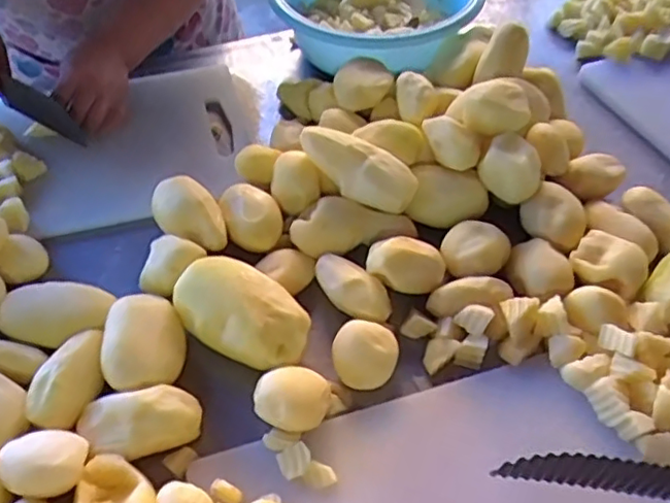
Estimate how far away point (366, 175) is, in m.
0.637
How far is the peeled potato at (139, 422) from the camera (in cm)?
52.0
